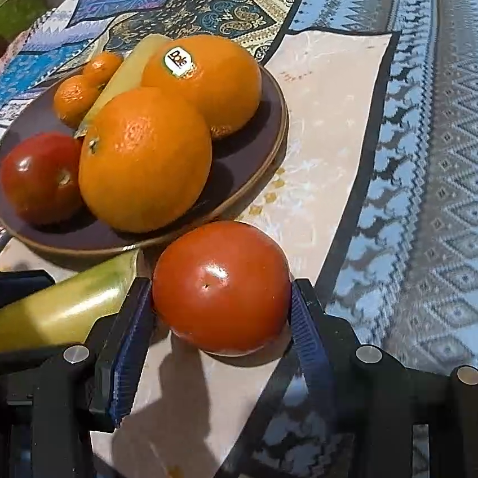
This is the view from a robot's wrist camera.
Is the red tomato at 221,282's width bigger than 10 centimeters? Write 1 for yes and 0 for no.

0

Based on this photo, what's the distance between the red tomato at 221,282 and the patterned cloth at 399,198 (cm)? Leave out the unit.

9.2

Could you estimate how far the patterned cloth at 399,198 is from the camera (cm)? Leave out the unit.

13.8

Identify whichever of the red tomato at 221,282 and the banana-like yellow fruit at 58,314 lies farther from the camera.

banana-like yellow fruit

